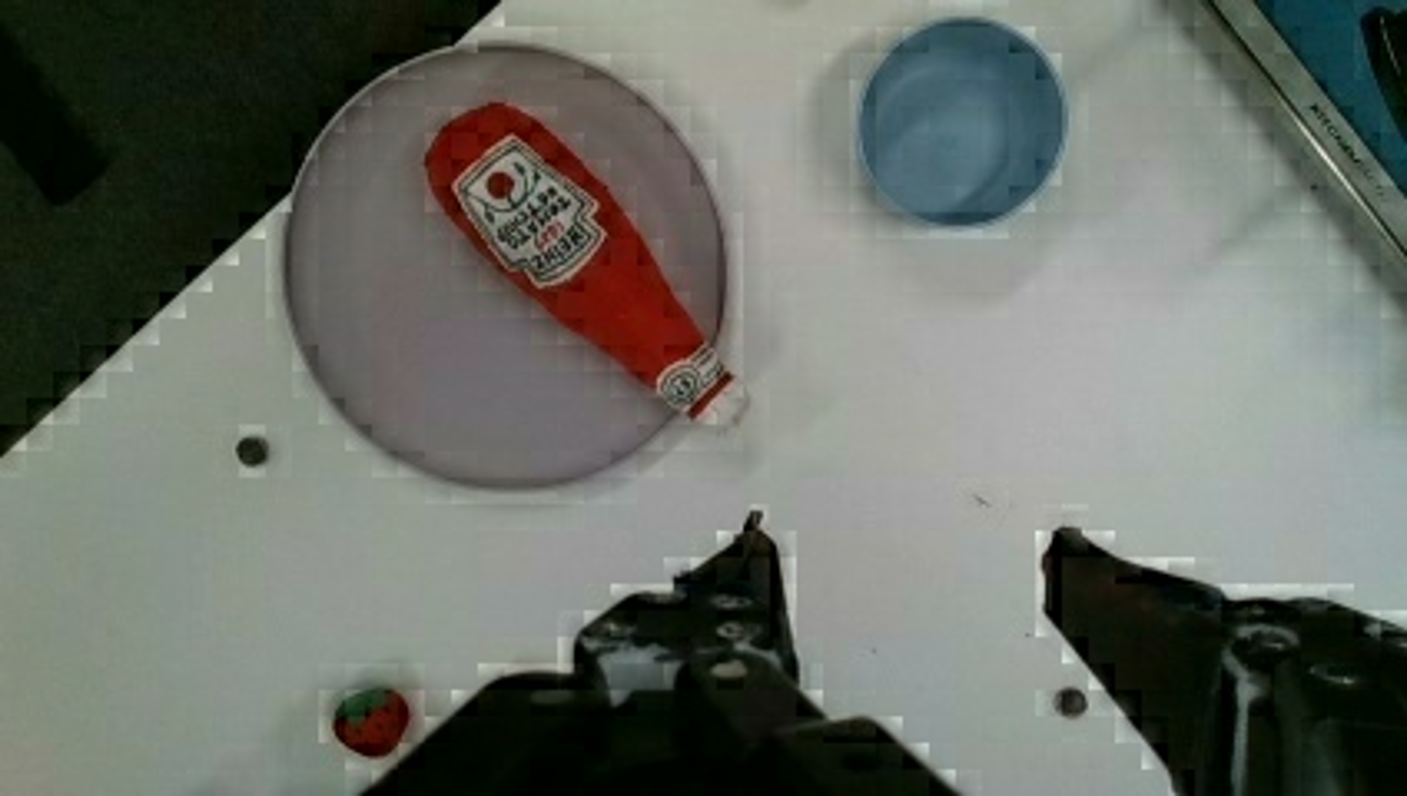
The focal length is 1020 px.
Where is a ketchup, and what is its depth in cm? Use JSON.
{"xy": [565, 257], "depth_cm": 53.7}
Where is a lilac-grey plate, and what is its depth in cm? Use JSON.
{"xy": [413, 363], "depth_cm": 57.5}
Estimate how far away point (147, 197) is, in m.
1.257
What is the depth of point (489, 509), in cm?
59.5
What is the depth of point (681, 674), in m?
0.107
